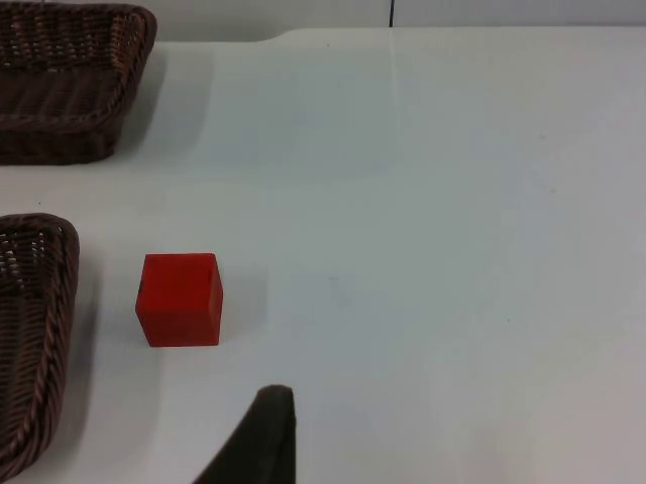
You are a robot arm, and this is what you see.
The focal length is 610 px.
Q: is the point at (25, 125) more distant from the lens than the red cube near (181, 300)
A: Yes.
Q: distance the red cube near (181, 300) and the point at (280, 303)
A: 8.7 centimeters.
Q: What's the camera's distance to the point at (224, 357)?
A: 43.7 centimeters.
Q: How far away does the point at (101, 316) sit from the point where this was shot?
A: 46.3 centimeters.
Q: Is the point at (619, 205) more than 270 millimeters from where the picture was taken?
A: Yes.
